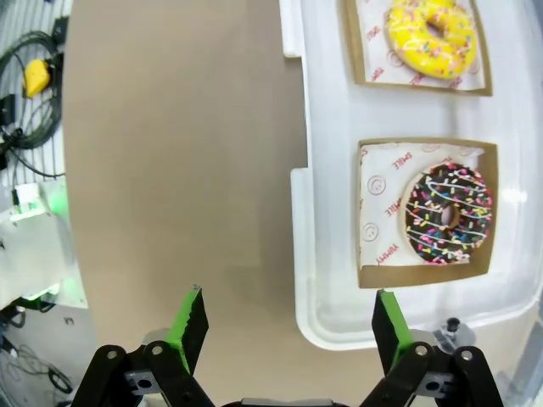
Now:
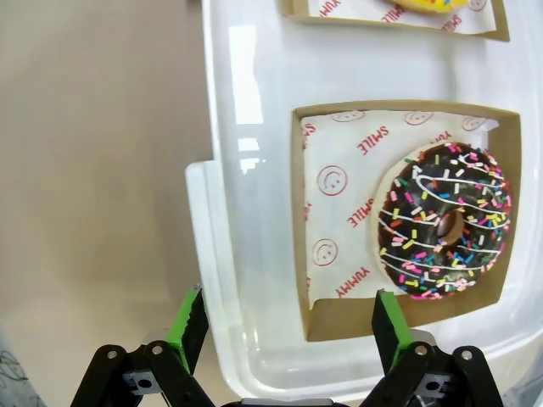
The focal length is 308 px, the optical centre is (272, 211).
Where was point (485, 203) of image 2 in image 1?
[472, 200]
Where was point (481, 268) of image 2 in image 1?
[472, 244]
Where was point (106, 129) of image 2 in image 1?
[226, 142]
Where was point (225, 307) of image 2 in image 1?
[305, 265]
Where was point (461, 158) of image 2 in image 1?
[455, 172]
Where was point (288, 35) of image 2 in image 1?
[353, 92]
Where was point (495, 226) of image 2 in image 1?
[480, 216]
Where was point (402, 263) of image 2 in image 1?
[420, 235]
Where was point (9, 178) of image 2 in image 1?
[131, 170]
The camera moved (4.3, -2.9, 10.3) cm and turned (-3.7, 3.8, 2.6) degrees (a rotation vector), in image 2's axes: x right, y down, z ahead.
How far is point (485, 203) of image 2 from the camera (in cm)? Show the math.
Same point in image 1: (472, 200)
Lens distortion: too large to triangulate
Depth by eye ≈ 14.3 cm
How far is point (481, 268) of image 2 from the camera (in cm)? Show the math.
Same point in image 1: (472, 244)
Lens distortion: too large to triangulate
Depth by eye ≈ 15.5 cm
